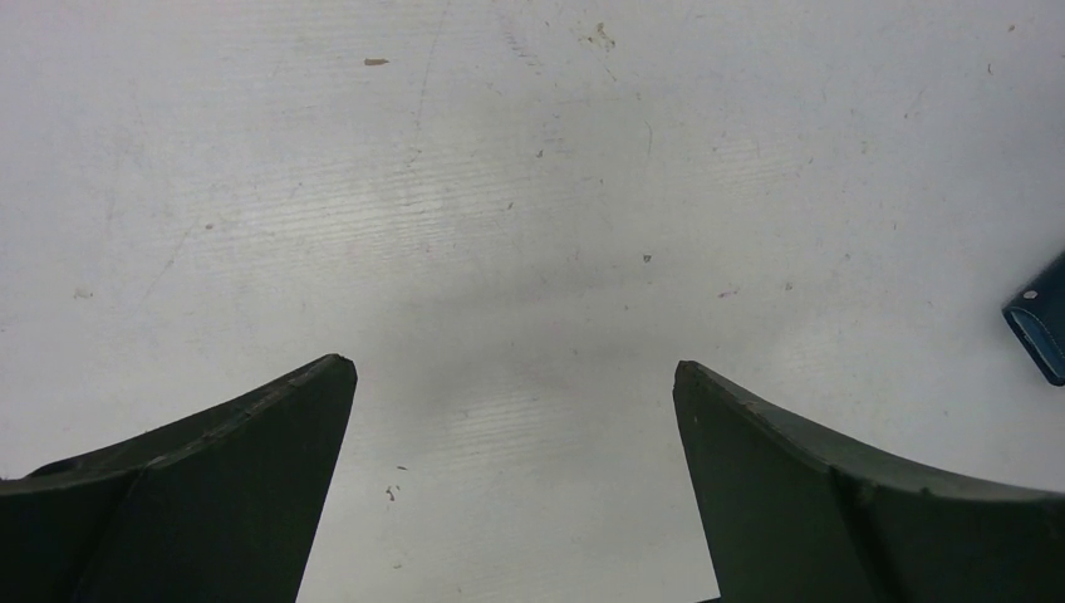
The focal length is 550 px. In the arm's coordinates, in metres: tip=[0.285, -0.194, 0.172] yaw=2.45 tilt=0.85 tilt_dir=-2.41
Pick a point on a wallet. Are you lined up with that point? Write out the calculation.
Wallet: at (1032, 313)
Going straight down, the gripper lands at: (475, 323)
Offset right in the picture ≈ 0.356 m
Offset up in the picture ≈ 0.006 m
Picture right, in the arm's axes = (cos(yaw), sin(yaw)) = (cos(2.45), sin(2.45)) = (-0.770, 0.638)
Picture up, in the arm's axes = (-sin(yaw), cos(yaw)) = (-0.638, -0.770)
Move = offset right × picture right + offset up × picture up = 0.356 × (-0.770, 0.638) + 0.006 × (-0.638, -0.770) = (-0.278, 0.223) m
New position = tip + move = (0.285, -0.194) + (-0.278, 0.223) = (0.007, 0.029) m
Length of the move = √((-0.278)² + 0.223²) = 0.356 m
Lined up (within 0.02 m)? 0.356 ≥ 0.02, so no
